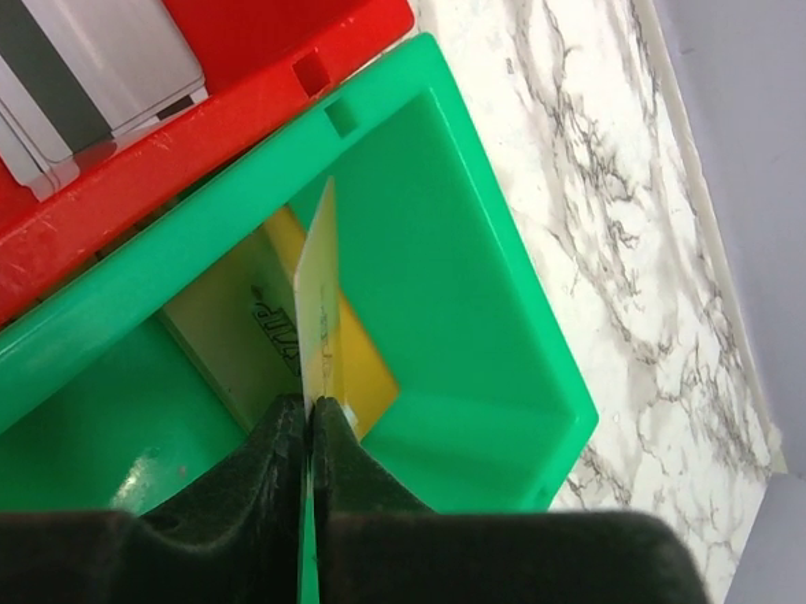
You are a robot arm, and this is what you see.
Query: Left or right: which way does the silvery-white card at [77, 62] travel to reach the green bin at [487, 274] in this shot?
Result: Right
Query: Down or up in the picture: which way must the silvery-white card at [77, 62] go to end up at the green bin at [487, 274]?
Result: Down
